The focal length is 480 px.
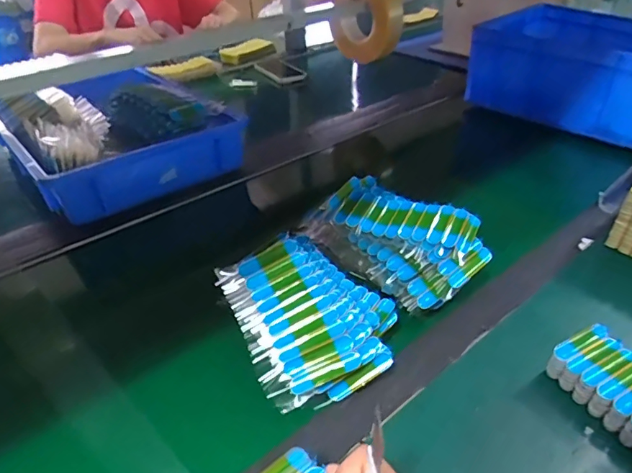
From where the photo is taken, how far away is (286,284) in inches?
17.96

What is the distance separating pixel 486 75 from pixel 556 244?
18.46 inches

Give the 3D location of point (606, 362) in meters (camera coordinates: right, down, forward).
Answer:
(0.256, 0.111, 0.400)

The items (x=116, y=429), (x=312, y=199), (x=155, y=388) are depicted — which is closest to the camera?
(x=116, y=429)

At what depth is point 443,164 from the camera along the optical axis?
1135 mm

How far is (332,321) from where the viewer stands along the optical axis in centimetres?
41.2

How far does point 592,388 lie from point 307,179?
116.9cm

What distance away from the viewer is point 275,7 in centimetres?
148.1

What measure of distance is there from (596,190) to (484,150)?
244 mm

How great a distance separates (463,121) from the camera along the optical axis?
1.036 meters

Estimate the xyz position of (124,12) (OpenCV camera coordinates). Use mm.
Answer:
(-566, -662, 1507)

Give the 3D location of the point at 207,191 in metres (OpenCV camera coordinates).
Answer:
(-0.171, -0.069, 0.774)

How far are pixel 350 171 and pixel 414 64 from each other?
392 millimetres

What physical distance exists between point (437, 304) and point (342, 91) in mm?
1052

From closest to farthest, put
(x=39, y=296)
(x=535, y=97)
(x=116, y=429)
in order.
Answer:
1. (x=116, y=429)
2. (x=39, y=296)
3. (x=535, y=97)

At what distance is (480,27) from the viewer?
86.9 cm

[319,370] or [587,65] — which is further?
[587,65]

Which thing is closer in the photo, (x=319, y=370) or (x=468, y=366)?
(x=319, y=370)

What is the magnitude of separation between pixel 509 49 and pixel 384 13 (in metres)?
0.243

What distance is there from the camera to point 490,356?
0.448m

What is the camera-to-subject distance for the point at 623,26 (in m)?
1.035

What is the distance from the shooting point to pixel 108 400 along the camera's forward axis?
13.80 inches
